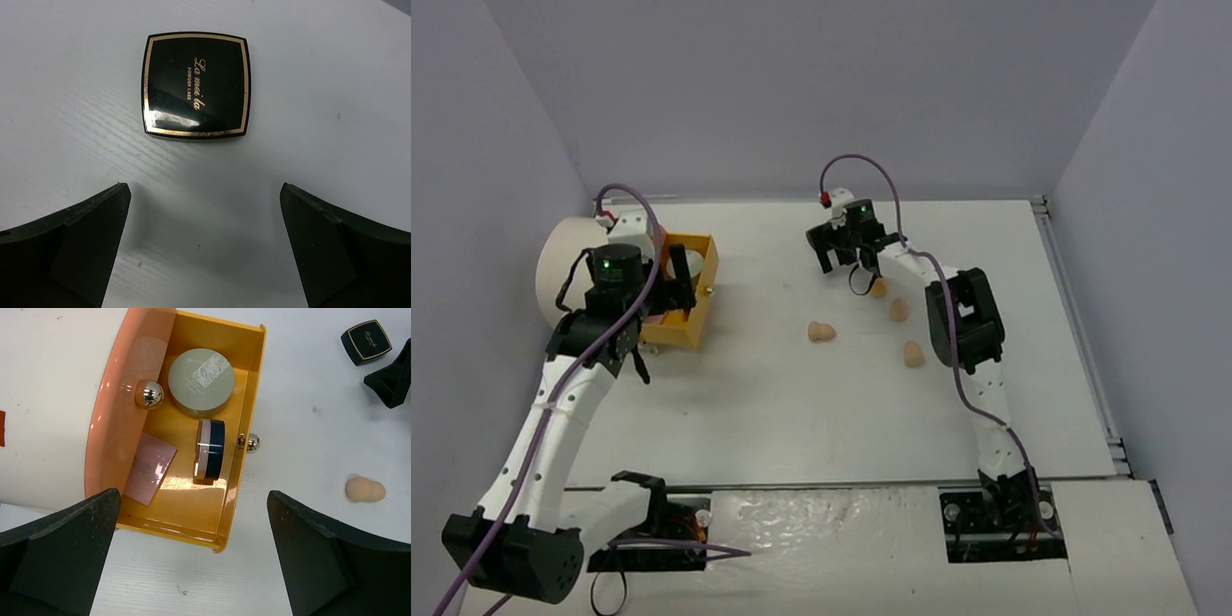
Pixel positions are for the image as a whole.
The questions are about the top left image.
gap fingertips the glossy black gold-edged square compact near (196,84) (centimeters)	6
